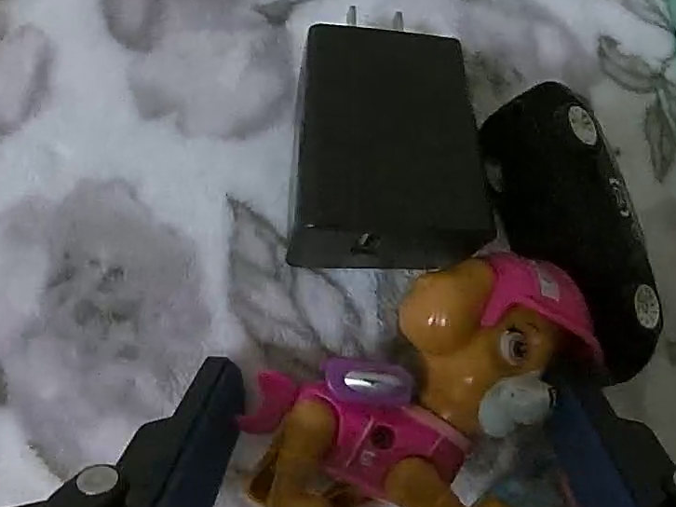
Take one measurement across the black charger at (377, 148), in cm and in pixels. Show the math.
Physical size ~ 3.9 cm
Edge pixels: (296, 144), (479, 153)
Apparent size = sqrt((479 - 296)**2 + (153 - 144)**2) = 183 px
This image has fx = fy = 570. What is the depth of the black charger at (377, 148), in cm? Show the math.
Distance = focal length * physical size / apparent size = 570 * 3.9 / 183 = 12.1 cm
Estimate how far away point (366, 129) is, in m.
0.117
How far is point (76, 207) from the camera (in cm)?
12.2
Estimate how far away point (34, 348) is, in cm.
11.1
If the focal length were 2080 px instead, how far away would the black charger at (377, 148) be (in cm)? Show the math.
Distance = focal length * physical size / apparent size = 2080 * 3.9 / 183 = 44.3 cm
